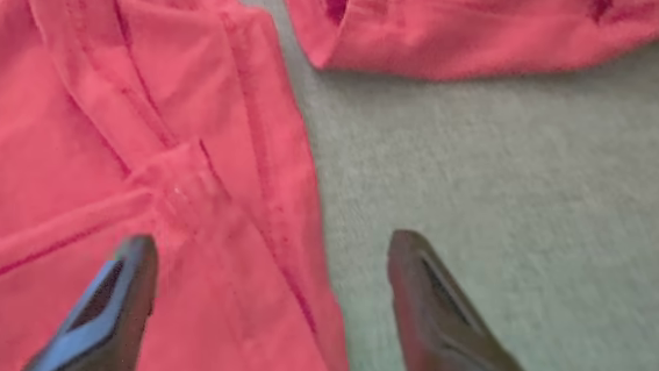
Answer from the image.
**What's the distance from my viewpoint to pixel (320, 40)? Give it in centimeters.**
19.0 cm

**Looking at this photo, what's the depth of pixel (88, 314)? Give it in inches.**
3.3 in

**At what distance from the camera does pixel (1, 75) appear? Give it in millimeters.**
175 mm

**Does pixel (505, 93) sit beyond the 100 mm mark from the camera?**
Yes

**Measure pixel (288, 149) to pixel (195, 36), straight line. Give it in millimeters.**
49 mm

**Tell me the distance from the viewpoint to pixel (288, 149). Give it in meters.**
0.163 m

